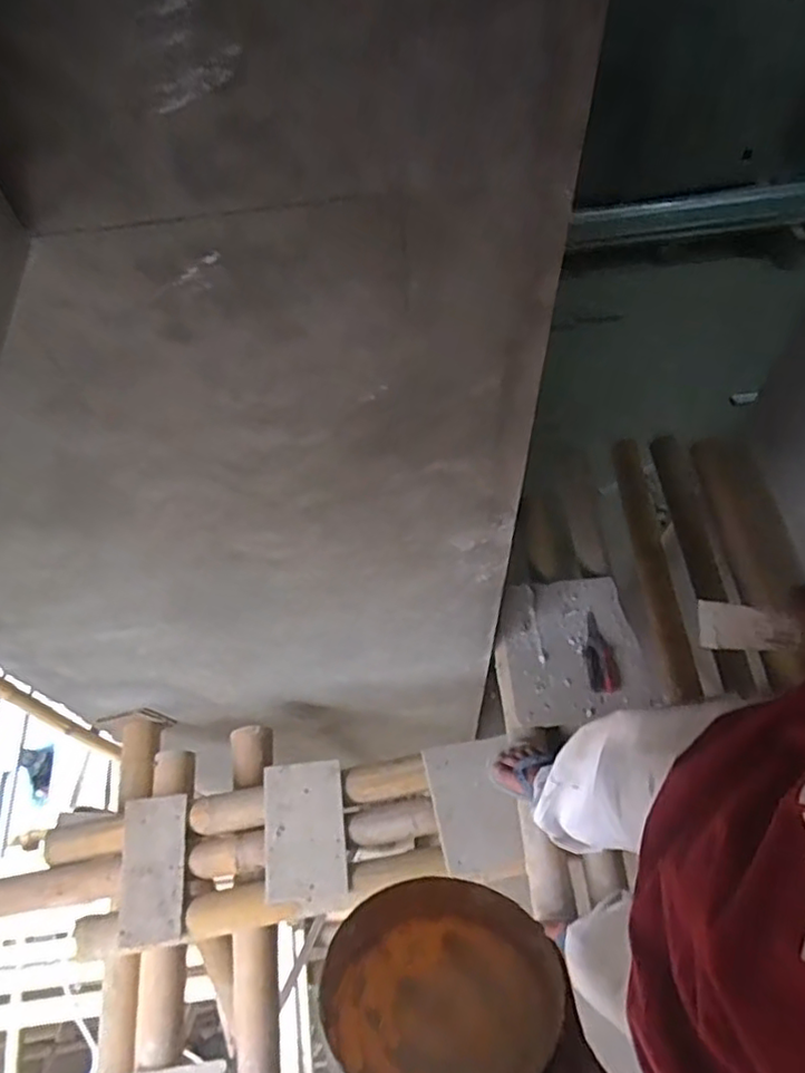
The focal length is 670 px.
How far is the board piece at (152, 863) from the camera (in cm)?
128.8
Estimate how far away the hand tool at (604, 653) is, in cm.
143.0
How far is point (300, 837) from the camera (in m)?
1.311
